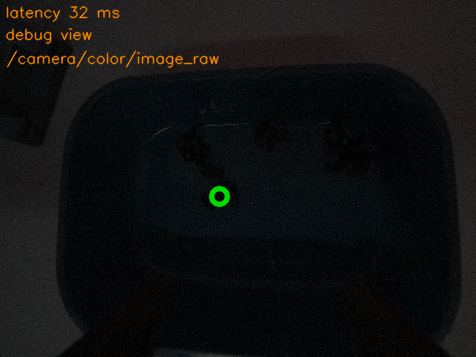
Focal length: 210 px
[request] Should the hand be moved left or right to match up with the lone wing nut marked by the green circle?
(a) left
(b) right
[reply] a
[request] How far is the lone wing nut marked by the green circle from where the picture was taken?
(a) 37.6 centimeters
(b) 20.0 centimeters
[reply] b
